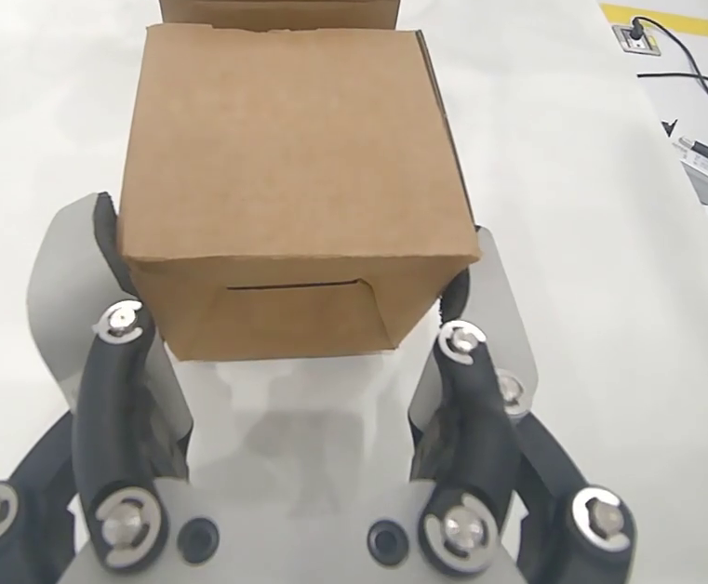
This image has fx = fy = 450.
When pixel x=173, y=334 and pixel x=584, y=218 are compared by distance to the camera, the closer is pixel x=173, y=334.
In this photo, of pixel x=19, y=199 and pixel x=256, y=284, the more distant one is pixel x=19, y=199.
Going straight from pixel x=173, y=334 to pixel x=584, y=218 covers 20 cm.
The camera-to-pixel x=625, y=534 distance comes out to 8 cm.
